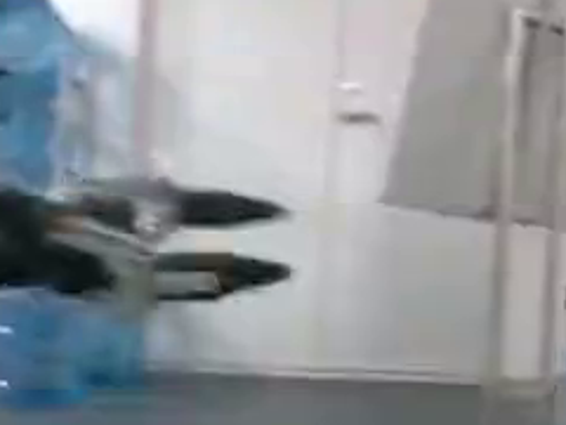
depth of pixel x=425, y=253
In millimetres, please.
It's 3156 millimetres away.

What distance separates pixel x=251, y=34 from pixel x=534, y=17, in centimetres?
Close to 193.1 centimetres.

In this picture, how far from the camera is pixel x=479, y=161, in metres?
It's about 1.385 metres away.

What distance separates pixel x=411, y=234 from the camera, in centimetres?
I'd say 315.9 centimetres.

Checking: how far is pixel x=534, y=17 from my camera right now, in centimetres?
That's 136.7 centimetres.

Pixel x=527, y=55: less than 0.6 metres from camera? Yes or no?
No.

